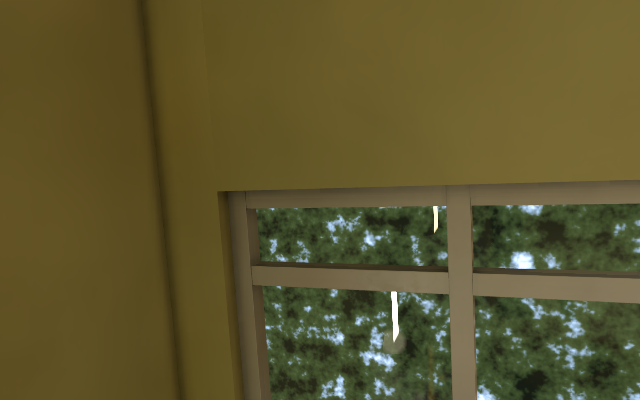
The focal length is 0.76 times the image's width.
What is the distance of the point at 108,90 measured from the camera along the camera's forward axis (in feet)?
3.199

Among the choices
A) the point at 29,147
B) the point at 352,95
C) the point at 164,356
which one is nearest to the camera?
the point at 29,147

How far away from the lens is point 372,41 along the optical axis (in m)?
0.908

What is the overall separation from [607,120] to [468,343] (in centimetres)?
47.4

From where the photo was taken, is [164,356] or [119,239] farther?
[164,356]

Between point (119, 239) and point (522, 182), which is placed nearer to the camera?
point (522, 182)

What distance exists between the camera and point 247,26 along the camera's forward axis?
0.990 metres

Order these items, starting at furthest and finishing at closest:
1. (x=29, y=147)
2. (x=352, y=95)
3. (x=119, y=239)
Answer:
(x=119, y=239)
(x=352, y=95)
(x=29, y=147)

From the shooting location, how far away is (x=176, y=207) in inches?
43.55

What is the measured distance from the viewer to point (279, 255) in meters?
1.178

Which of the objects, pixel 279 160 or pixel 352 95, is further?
pixel 279 160

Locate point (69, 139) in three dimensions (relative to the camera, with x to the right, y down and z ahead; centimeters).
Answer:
(-45.2, -10.9, 88.5)

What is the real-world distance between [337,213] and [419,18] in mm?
449

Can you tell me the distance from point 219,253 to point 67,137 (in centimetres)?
38.4

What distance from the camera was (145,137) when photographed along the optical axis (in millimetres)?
1074

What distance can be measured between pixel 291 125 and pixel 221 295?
0.412 meters

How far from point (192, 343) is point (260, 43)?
2.258ft

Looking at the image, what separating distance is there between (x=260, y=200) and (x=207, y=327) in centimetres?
31.8

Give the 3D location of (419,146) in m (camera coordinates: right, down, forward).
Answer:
(0.183, -0.098, 0.903)

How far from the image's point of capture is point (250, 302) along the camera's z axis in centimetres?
111.8

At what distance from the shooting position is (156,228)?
110.3cm

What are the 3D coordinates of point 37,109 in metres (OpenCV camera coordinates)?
(-0.475, -0.152, 0.825)

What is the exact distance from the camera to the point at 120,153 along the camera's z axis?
3.290 ft
